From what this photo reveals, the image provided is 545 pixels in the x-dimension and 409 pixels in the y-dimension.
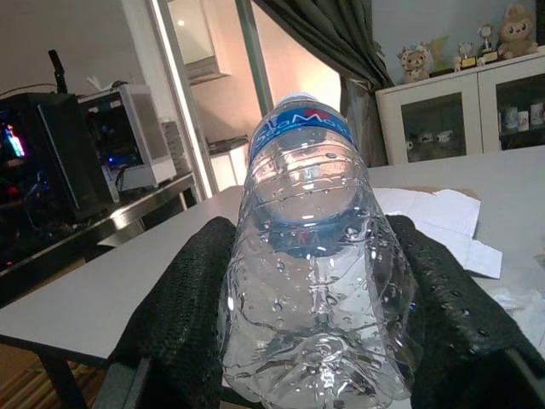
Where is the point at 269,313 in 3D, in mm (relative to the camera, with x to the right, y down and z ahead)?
(-1, 24, 74)

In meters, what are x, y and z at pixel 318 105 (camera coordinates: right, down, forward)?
(0.017, -0.036, 0.128)

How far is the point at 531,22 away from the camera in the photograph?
3.990ft

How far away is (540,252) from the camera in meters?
0.325

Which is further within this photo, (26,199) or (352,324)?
(26,199)

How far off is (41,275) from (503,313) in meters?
0.982

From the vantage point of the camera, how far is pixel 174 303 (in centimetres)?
6.3

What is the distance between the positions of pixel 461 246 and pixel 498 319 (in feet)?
1.033

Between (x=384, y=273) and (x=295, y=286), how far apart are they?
0.019 meters

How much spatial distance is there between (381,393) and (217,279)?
0.043 m

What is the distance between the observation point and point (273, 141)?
111mm

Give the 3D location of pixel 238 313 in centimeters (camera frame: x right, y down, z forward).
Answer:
(-0.7, 2.4, 7.4)

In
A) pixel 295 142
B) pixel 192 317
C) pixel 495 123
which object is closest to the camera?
pixel 192 317

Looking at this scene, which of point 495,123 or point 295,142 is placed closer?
point 295,142

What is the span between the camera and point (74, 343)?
1.184 feet

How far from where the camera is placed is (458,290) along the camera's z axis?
0.063 metres

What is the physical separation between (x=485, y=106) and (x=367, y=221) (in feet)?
4.558

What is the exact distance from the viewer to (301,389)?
0.074m

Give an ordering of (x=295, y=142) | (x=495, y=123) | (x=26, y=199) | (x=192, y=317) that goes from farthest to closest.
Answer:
(x=495, y=123) > (x=26, y=199) > (x=295, y=142) > (x=192, y=317)

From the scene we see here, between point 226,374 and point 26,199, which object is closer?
point 226,374

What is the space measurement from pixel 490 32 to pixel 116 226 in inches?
59.00

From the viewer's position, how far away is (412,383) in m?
0.071

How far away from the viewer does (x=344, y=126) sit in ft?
0.395
